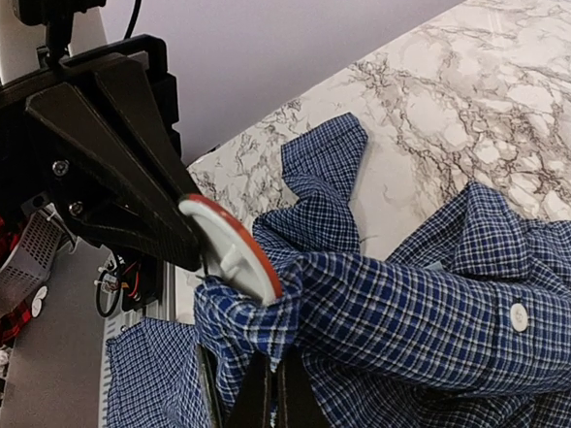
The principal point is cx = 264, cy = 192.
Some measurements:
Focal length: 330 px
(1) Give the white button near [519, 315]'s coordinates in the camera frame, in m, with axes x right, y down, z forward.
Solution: (0.116, 0.056, 0.114)
